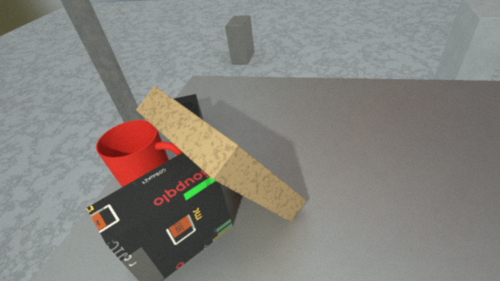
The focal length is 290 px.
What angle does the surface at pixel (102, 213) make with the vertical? 90°
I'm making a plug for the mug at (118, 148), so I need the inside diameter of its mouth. 7.4 cm
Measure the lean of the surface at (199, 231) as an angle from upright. 0°
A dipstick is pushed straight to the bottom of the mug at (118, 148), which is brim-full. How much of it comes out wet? 6.0 cm
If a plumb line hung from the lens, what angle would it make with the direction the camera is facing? 51°
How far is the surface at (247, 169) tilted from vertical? 0°
